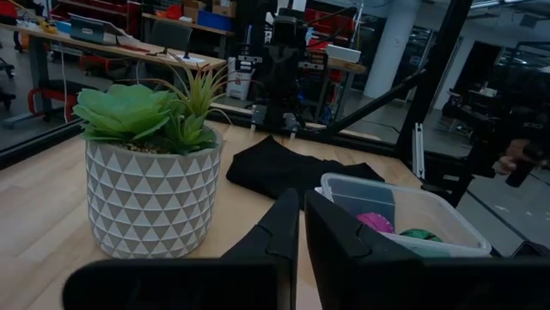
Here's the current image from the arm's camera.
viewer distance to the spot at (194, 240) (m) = 0.31
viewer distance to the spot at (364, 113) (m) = 0.76
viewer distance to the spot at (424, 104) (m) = 0.74
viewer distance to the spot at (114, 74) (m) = 2.60
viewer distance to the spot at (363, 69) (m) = 2.58
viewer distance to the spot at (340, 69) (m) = 2.59
